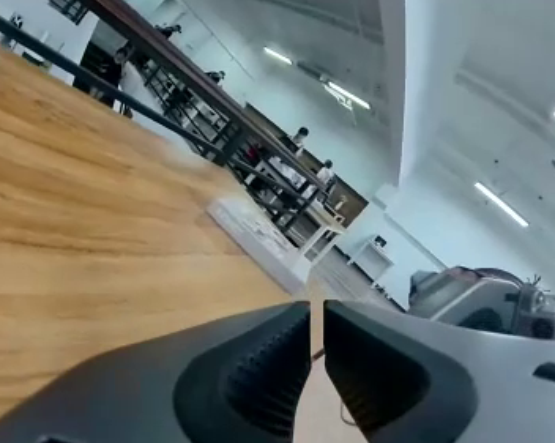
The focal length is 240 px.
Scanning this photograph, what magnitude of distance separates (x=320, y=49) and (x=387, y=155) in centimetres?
283.5

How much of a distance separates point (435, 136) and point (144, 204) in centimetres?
527.7

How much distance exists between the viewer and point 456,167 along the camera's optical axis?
14.015 feet

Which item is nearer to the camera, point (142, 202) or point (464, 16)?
point (142, 202)

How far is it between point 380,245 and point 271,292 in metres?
5.083

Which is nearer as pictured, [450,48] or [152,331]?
[152,331]

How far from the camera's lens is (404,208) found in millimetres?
4867

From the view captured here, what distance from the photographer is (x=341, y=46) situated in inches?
147.03

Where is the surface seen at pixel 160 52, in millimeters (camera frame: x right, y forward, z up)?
(-380, 600, 500)

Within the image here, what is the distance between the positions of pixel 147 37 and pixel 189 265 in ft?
2.192

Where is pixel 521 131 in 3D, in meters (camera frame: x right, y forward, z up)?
(3.379, 2.149, 1.164)

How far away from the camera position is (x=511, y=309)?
0.128 metres

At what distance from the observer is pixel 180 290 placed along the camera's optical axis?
29.8 cm

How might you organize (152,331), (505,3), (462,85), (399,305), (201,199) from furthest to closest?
1. (399,305)
2. (462,85)
3. (505,3)
4. (201,199)
5. (152,331)

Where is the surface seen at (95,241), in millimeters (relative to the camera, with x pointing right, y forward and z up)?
(-207, 246, -28)

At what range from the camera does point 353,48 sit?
3510mm

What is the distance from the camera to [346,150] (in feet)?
16.966

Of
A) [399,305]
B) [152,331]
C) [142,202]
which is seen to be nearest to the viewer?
[152,331]

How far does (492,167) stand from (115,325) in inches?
206.39

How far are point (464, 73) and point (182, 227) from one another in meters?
3.707

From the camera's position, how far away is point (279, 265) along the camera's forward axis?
0.513 m

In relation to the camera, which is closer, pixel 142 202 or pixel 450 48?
pixel 142 202

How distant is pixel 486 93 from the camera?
2.144m
